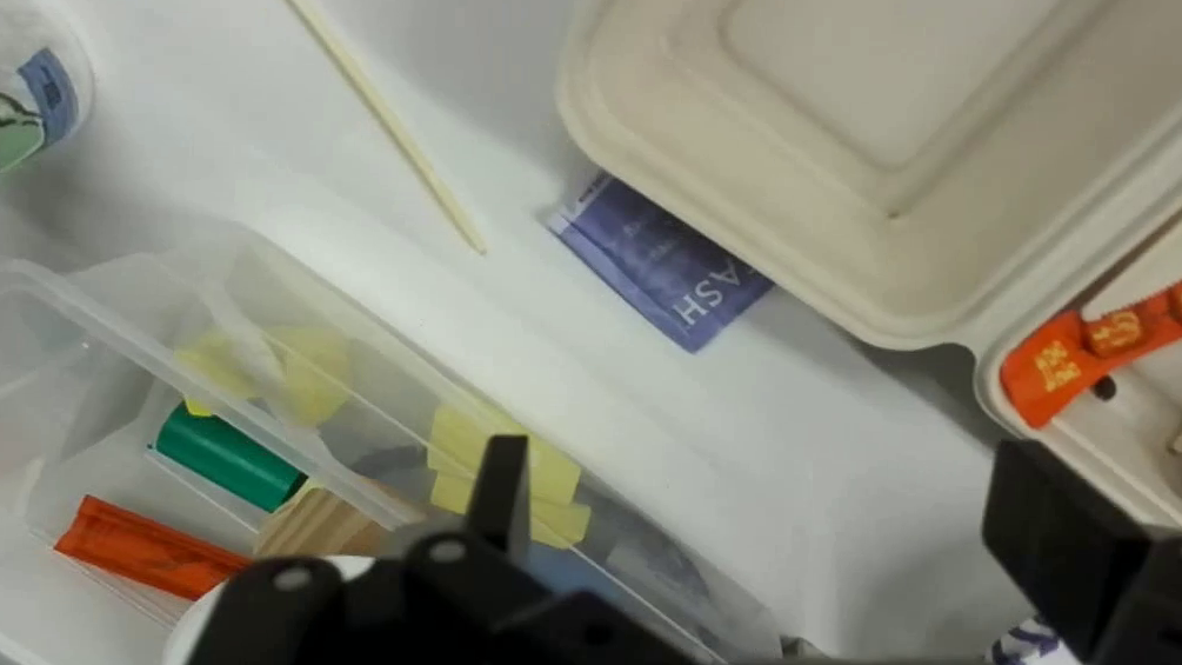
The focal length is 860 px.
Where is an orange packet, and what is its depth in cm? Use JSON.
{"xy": [113, 538], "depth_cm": 38.3}
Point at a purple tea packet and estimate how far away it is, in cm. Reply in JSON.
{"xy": [688, 285], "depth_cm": 32.0}
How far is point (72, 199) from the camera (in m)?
0.364
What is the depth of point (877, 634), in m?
0.391
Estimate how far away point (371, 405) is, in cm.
34.5
